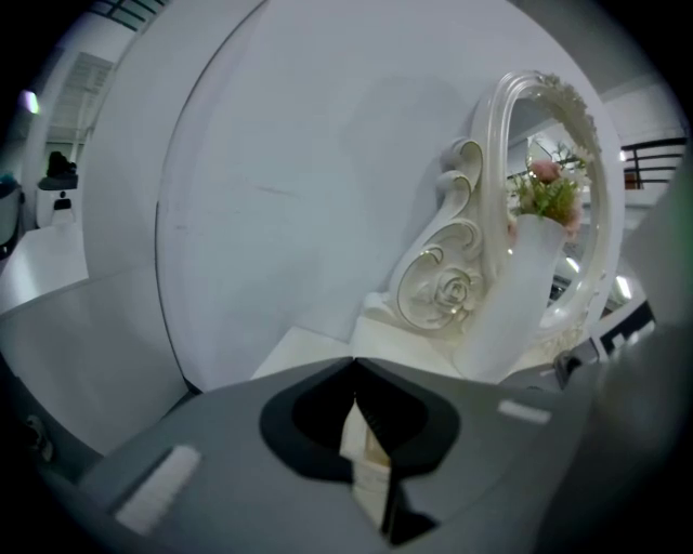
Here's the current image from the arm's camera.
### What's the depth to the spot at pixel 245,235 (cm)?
29.7 centimeters

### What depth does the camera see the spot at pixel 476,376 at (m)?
0.166 meters

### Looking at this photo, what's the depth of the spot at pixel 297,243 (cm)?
28.8 centimeters

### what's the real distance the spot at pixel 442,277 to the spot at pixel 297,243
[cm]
25.0 centimeters

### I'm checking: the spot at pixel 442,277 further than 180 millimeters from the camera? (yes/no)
yes

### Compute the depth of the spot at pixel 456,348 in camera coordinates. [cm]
21.2 centimeters

